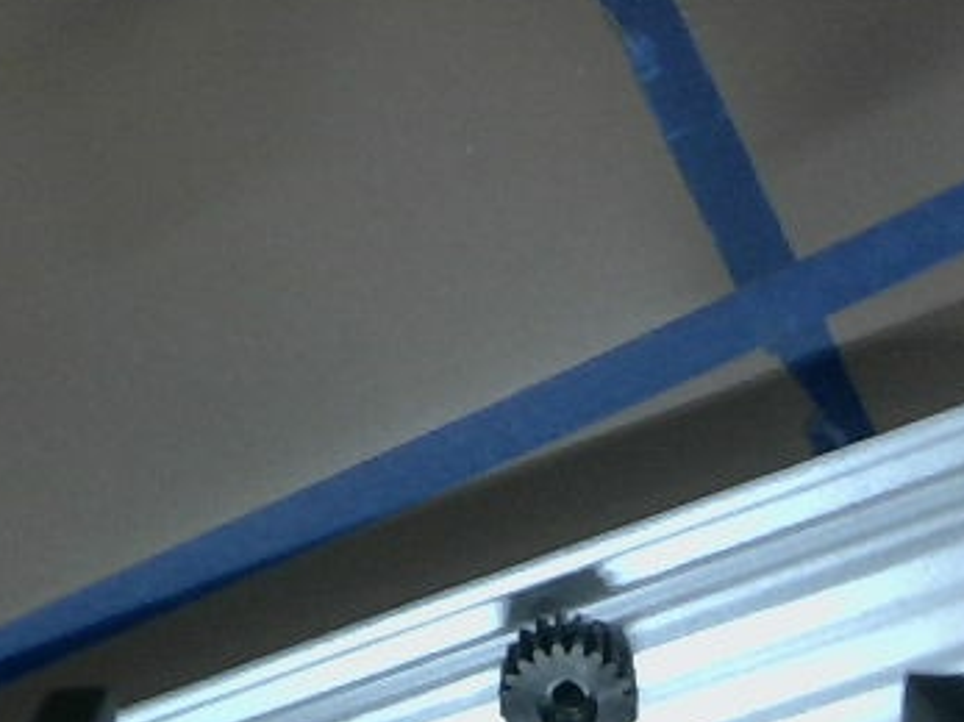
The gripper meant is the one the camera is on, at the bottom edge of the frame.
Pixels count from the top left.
> Along the viewing direction, how far away is the bearing gear @ (570, 698) (inches)? No need to be exact. Reply in plain English.
The distance between the lens and the bearing gear @ (570, 698) is 8 in.
> Should you shift left or right to be lined up with the bearing gear @ (570, 698)? Reply in plain English.
To grasp the bearing gear @ (570, 698), the jaws have to slide right.
